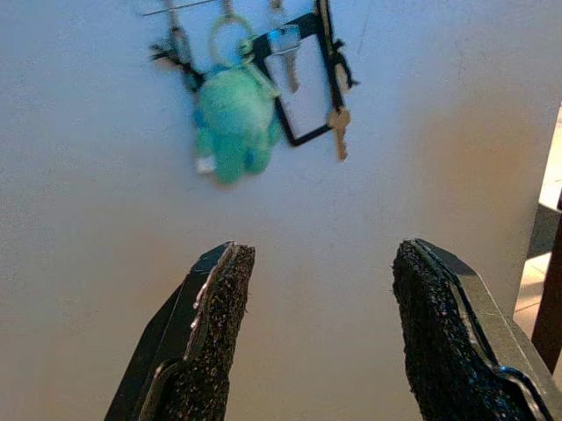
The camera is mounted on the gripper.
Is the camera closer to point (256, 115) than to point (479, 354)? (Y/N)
N

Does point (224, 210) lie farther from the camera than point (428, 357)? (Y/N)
Y

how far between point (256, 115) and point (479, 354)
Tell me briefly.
About 25.4 centimeters apart.

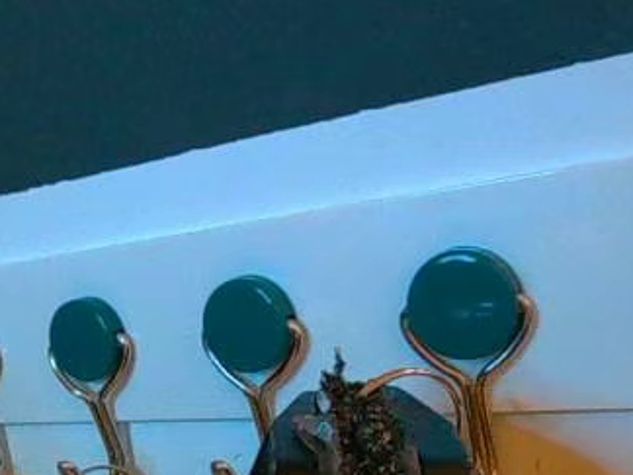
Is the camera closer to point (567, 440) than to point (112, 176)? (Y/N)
Y

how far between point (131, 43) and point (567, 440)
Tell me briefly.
About 11.2 centimeters apart.

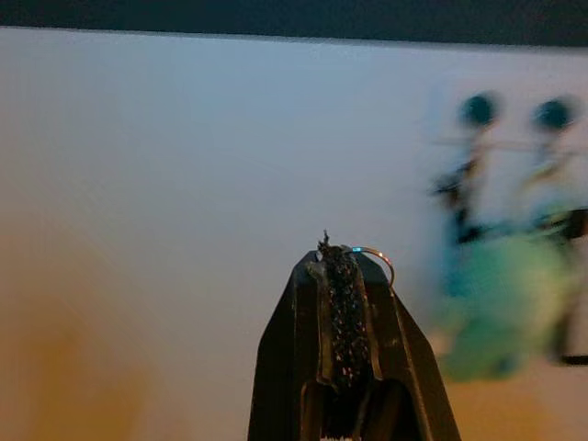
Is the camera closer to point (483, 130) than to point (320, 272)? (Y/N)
N

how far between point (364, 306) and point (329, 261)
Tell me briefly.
About 1.7 centimeters apart.

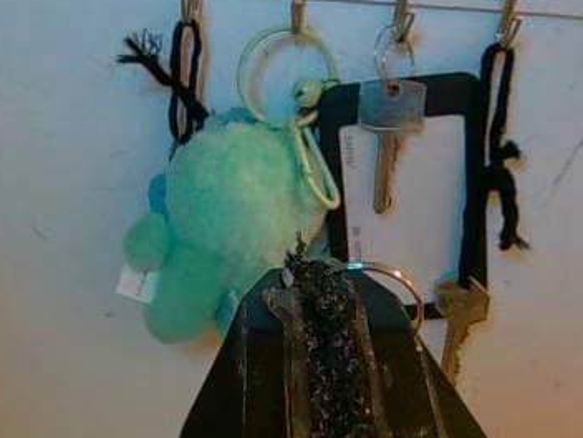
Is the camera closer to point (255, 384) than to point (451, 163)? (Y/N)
Y

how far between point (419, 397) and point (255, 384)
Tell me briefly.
About 1.9 centimeters apart.

